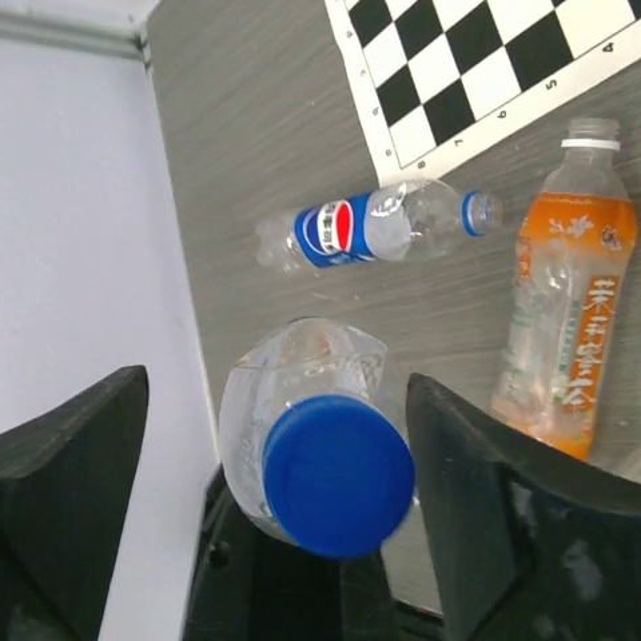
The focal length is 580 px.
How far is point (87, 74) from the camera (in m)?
0.79
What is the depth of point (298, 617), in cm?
21.5
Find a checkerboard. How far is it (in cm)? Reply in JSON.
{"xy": [464, 67], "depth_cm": 41.6}
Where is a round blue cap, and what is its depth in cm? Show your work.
Location: (338, 468)
Edge pixels: (279, 419), (391, 531)
Span in pixels = √((391 − 279)² + (531 − 419)²) = 158 px
Actual span ≈ 3.0 cm
Distance from the camera = focal length × actual span ÷ span in pixels = 580 × 3.0 ÷ 158 = 11.0 cm
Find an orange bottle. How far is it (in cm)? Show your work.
Location: (578, 234)
Edge pixels: (517, 272), (619, 294)
Span in pixels = √((619 − 517)² + (294 − 272)²) = 104 px
Actual span ≈ 5.7 cm
Distance from the camera = focal length × actual span ÷ span in pixels = 580 × 5.7 ÷ 104 = 31.8 cm
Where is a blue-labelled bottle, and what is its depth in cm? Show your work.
Location: (401, 223)
Edge pixels: (374, 191), (383, 260)
Span in pixels = √((383 − 374)² + (260 − 191)²) = 70 px
Actual span ≈ 5.2 cm
Distance from the camera = focal length × actual span ÷ span in pixels = 580 × 5.2 ÷ 70 = 43.1 cm
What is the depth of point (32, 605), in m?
0.09
